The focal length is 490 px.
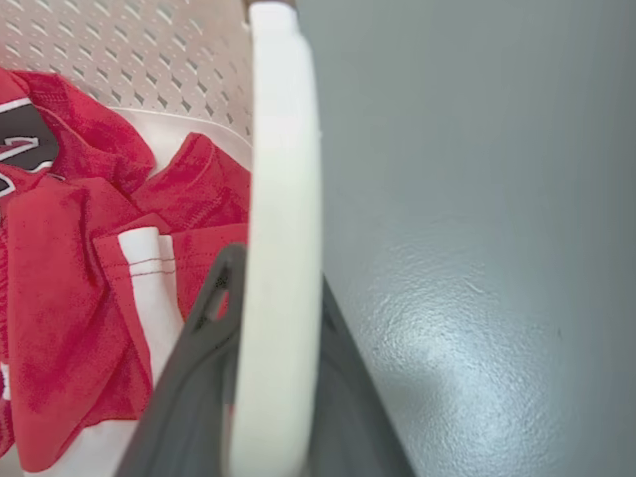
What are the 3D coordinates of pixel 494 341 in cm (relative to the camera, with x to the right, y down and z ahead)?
(7.8, 4.6, 23.4)

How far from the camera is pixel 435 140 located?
24.0 cm

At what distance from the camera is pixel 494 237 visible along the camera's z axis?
0.237m

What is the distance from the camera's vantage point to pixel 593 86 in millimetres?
237

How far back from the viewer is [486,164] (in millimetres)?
240

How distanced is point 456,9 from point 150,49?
15.0 cm

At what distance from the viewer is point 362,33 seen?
24.1 cm

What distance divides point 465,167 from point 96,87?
172mm

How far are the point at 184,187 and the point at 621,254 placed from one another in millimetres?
188

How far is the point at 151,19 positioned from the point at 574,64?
192mm

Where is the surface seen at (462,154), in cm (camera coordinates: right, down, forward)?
(6.7, -4.0, 24.0)

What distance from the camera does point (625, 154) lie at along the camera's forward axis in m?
0.233

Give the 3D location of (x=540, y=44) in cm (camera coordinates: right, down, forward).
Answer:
(10.3, -9.1, 24.0)

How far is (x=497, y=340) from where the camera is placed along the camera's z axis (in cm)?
23.4

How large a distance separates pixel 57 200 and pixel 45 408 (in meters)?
0.078

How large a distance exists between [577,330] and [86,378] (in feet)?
0.677

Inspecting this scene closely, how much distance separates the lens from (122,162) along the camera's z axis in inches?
8.10

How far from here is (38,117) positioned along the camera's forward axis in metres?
0.190
